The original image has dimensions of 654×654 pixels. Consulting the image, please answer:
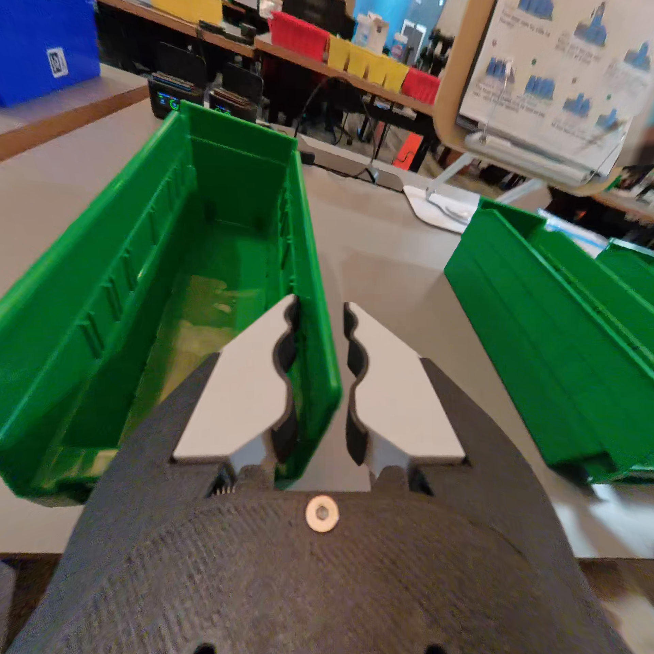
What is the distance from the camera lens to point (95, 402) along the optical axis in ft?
0.412

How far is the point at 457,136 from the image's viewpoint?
0.403 meters

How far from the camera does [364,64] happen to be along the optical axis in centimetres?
138.3

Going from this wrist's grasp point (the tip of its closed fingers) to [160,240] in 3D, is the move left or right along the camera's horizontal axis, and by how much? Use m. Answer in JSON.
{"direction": "left", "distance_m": 0.118}

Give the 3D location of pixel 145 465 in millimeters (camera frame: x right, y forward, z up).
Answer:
(-41, 62, -31)

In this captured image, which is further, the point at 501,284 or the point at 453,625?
the point at 501,284

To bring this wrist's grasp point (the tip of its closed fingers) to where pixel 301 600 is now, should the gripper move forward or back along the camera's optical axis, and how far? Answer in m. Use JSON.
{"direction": "back", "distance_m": 0.112}

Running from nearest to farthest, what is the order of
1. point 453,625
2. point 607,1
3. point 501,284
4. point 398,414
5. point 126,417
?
1. point 453,625
2. point 398,414
3. point 126,417
4. point 501,284
5. point 607,1

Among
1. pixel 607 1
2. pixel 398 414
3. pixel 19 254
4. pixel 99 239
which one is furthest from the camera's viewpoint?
pixel 607 1

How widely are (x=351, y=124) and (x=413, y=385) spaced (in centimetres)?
511.0

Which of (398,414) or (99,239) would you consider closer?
(398,414)

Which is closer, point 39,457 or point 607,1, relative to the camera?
point 39,457

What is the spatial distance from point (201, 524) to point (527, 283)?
12.18 inches

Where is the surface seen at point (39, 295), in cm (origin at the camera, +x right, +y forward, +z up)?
(-9.8, 9.3, 1.1)

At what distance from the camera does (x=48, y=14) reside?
36.4cm

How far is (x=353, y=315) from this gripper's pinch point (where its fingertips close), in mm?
36

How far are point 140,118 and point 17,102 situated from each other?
0.469 ft

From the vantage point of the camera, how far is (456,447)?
0.066m

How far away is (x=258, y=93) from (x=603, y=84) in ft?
1.759

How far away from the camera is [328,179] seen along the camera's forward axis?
1.669 ft

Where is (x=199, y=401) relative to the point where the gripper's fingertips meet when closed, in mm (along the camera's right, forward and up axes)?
(-36, -76, -35)

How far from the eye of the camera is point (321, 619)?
0.039 meters

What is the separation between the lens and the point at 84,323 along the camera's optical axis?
11.3 centimetres

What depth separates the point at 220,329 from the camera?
0.713 ft

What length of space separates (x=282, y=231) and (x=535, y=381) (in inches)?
10.08

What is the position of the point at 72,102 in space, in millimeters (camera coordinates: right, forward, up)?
(-368, 396, 324)

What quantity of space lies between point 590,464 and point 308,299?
24.4 centimetres
